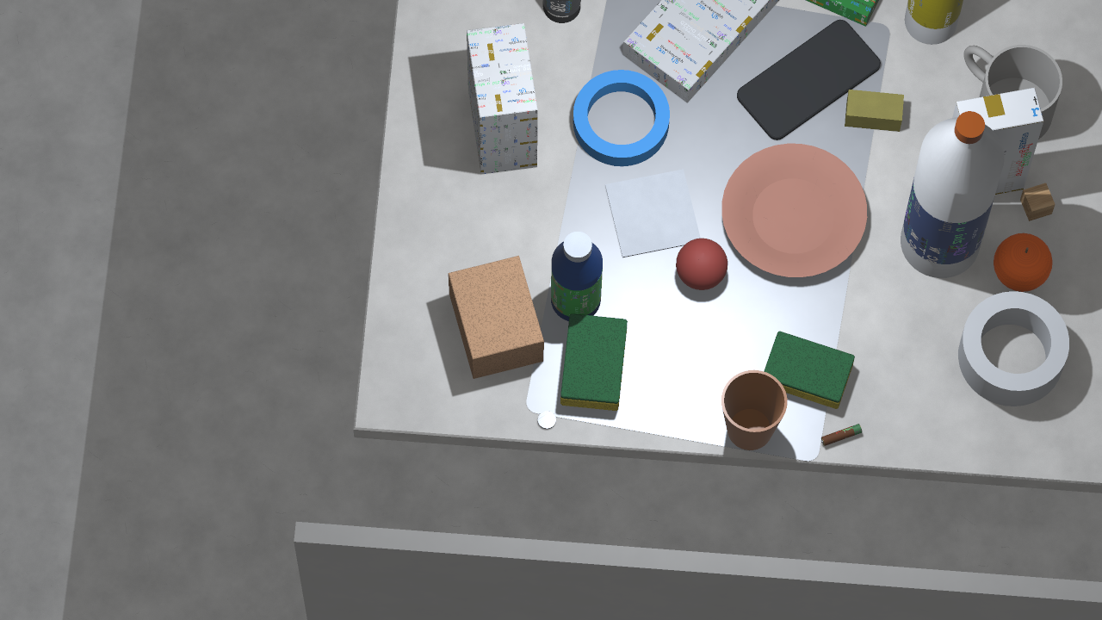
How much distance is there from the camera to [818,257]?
168.61 inches

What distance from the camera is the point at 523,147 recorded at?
427.7cm

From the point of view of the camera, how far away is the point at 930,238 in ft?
13.772

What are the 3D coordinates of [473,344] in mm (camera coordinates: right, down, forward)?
(-83, 37, 4187)

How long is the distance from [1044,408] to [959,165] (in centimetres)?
33.4

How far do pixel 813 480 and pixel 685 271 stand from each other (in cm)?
90.3

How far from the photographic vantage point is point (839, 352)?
4.224 meters

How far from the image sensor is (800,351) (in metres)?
4.224

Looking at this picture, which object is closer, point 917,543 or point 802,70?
point 802,70

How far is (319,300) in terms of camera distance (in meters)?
5.168

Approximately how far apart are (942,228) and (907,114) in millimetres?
238

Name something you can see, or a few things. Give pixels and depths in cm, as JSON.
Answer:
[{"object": "box", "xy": [502, 98], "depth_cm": 419.4}]

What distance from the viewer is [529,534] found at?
5.050 m

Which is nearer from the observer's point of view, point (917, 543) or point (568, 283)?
point (568, 283)

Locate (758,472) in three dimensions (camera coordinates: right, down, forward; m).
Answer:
(0.270, 0.211, 5.084)

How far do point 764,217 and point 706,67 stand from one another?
18.1cm

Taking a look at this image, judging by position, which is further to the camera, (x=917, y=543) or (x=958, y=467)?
(x=917, y=543)

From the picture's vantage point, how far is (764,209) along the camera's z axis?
431.0cm
